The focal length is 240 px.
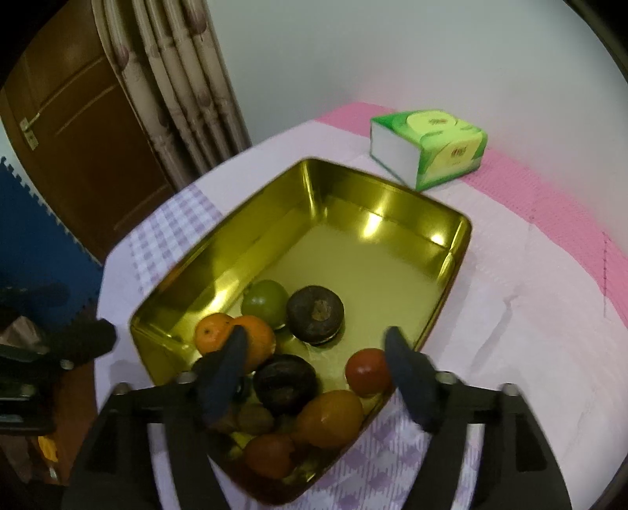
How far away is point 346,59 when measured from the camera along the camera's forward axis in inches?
15.16

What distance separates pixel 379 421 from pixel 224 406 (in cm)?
11.1

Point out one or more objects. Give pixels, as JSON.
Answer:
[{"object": "door", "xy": [90, 130]}]

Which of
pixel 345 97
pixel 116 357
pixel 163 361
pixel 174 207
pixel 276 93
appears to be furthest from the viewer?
pixel 276 93

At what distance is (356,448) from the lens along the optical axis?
127 mm

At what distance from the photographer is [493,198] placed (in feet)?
0.779

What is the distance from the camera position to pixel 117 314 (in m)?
0.211

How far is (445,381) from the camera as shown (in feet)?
0.224

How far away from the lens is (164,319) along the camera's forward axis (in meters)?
0.180

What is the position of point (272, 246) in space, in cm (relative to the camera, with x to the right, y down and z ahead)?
(-4.2, -1.9, 23.2)

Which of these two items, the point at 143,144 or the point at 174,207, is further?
the point at 143,144

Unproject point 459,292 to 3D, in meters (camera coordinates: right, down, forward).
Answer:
(0.123, 0.023, 0.180)

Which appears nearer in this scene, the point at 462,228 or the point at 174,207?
the point at 462,228

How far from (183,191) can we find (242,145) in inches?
32.46

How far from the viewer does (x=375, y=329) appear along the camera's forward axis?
0.569 ft

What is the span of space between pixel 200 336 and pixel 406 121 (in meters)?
0.305

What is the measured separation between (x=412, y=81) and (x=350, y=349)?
467 millimetres

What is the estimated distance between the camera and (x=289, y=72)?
52.7 centimetres
